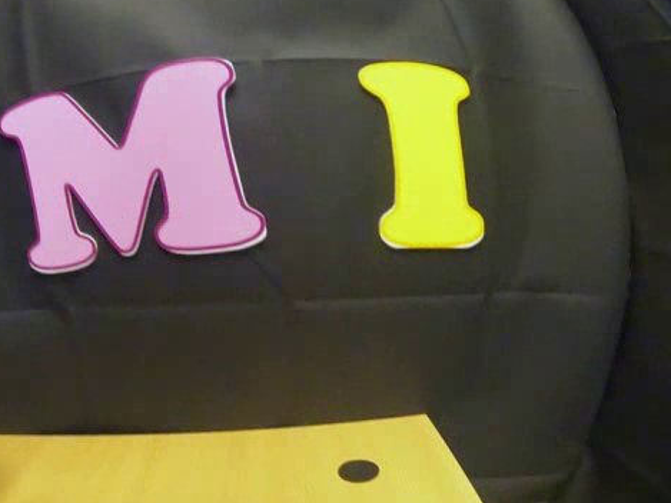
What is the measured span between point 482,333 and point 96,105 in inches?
23.06

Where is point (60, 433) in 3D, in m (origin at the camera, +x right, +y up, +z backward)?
(-0.396, -0.303, -0.532)

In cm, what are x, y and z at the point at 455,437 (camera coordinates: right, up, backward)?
(20.2, -29.2, -62.7)

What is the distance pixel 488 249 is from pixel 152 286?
1.420ft

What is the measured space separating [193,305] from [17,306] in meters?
0.246

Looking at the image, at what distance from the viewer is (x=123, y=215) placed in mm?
500

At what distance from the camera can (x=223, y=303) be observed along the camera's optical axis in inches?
21.04

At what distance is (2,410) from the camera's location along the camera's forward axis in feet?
1.650

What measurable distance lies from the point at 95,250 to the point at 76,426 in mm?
302

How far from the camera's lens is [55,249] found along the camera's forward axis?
492 millimetres

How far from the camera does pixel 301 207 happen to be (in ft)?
1.750

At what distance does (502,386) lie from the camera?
0.622 metres

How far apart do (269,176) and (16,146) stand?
32.7 centimetres

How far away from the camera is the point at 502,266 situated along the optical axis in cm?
58.6

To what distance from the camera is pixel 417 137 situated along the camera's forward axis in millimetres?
549

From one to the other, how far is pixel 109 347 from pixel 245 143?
34.0 cm

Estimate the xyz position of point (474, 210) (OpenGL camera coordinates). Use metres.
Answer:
(0.183, 0.066, -0.574)

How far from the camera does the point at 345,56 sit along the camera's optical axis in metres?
0.529
